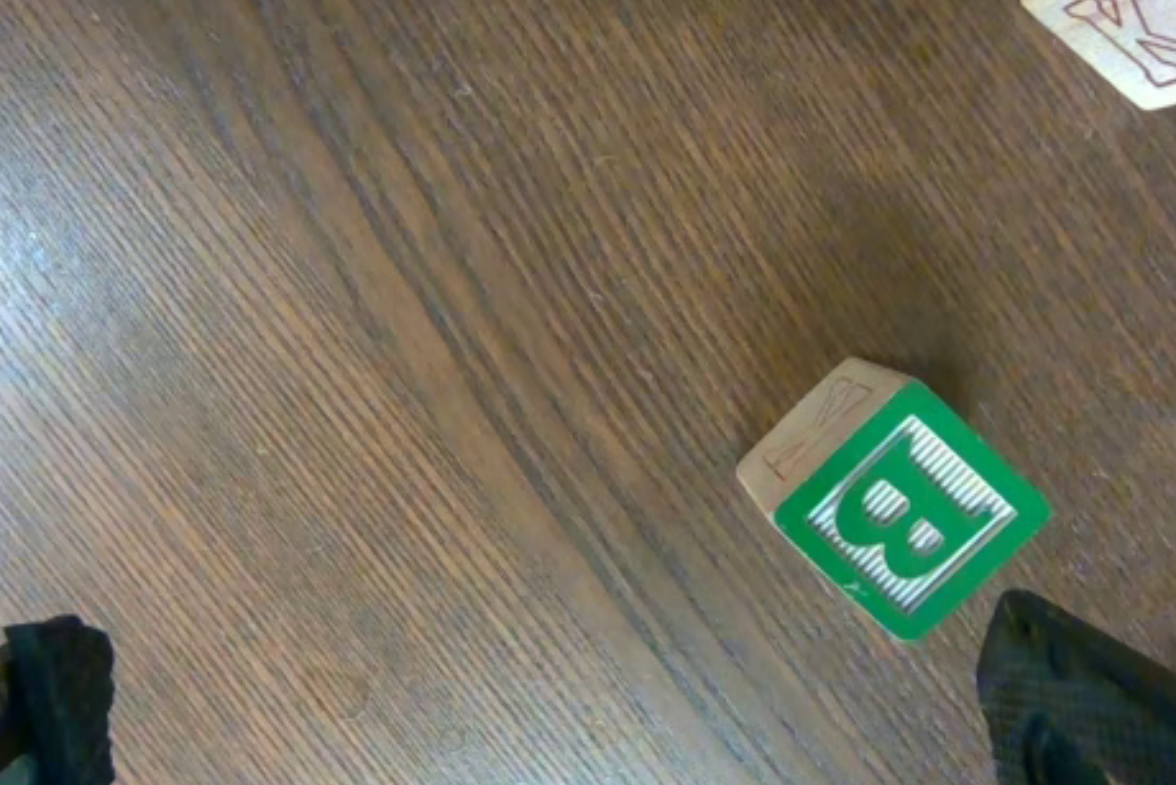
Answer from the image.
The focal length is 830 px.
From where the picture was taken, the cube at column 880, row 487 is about 16cm away.
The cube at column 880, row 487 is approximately 5cm in width.
